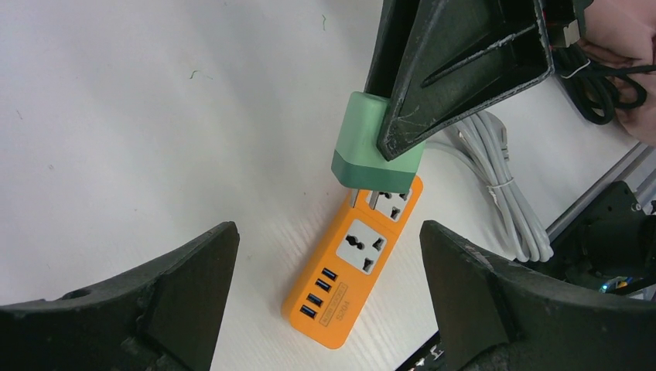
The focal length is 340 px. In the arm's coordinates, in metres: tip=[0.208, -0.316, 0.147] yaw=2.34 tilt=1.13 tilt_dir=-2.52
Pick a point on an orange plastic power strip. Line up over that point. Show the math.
Orange plastic power strip: at (324, 301)
Going straight down, the gripper lands at: (280, 244)
Gap right in the image ~ 0.030 m
Gap up in the image ~ -0.043 m
Image right, in the arm's axes = (cos(yaw), sin(yaw)) = (cos(2.34), sin(2.34)) = (-0.696, 0.718)
Image up, in the arm's axes = (-sin(yaw), cos(yaw)) = (-0.718, -0.696)
Move = gap right * image right + gap up * image up = 0.030 * (-0.696, 0.718) + (-0.043) * (-0.718, -0.696) = (0.010, 0.051) m
New position = tip + move = (0.208, -0.316) + (0.010, 0.051) = (0.218, -0.265) m
Length of the move = sqrt(0.010**2 + 0.051**2) = 0.052 m
Lined up already (within 0.02 m)? 0.052 >= 0.02, so no
